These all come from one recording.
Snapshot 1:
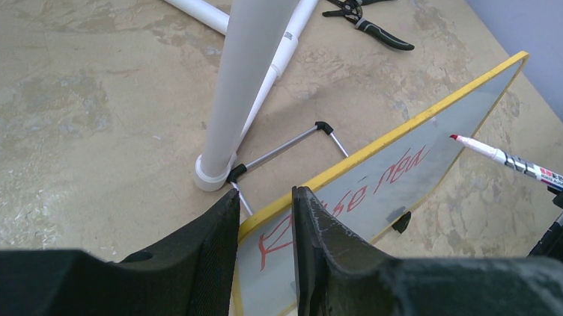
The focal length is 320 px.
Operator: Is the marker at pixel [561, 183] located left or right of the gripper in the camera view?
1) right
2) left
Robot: 1
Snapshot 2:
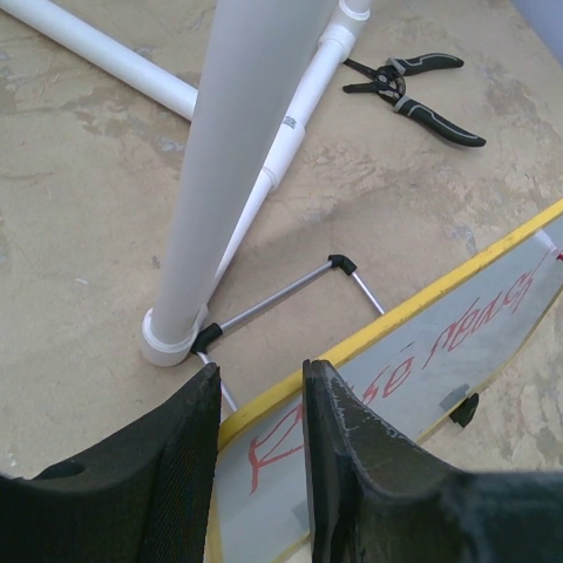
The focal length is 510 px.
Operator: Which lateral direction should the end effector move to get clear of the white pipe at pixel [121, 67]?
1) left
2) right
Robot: 2
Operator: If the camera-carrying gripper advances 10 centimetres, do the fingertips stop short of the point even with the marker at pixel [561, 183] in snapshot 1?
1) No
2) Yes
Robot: 1
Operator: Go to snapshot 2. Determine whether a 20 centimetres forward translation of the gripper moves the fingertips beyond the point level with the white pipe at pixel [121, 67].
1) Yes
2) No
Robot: 2
